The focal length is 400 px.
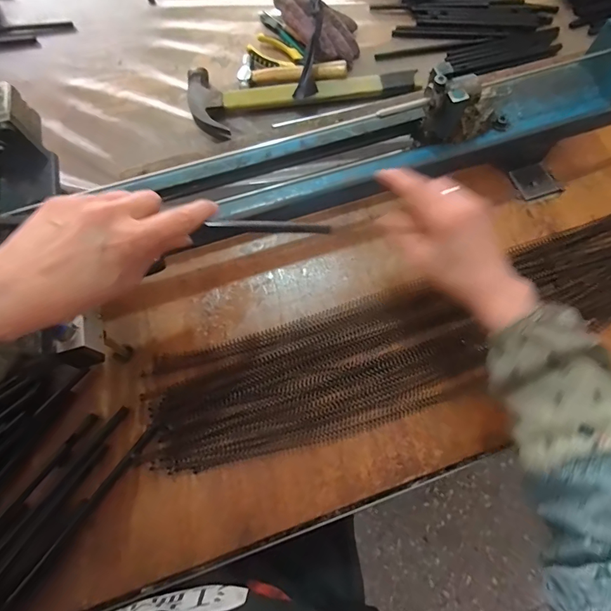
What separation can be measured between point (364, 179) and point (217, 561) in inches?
15.77

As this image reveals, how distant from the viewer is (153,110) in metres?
0.56

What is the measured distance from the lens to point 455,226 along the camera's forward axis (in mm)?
314

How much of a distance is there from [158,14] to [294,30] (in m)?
0.25

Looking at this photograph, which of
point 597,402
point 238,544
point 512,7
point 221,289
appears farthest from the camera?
point 512,7

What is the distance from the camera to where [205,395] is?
17.59 inches

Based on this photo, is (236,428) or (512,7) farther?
(512,7)

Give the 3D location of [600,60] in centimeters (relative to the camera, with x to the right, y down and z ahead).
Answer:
(33.2, -27.5, 40.4)

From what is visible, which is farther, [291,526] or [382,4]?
[382,4]

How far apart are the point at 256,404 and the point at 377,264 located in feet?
0.70

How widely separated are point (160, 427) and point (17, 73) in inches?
22.95

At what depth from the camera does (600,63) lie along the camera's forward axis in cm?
40.5

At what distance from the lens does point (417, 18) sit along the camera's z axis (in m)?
0.58

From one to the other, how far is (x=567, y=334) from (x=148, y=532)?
0.41 m

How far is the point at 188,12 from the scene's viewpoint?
2.090ft

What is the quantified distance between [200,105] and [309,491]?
0.49 metres

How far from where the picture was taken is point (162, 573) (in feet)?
1.36

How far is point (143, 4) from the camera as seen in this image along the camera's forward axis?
633mm

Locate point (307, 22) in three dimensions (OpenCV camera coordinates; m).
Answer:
(0.002, -0.421, 0.554)

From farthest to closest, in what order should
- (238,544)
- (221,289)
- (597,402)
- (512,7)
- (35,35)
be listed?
(35,35) → (512,7) → (221,289) → (238,544) → (597,402)

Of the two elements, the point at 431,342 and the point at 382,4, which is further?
the point at 382,4

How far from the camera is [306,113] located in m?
0.55

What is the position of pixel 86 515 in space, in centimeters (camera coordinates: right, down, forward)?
(-20.7, 19.6, 42.7)
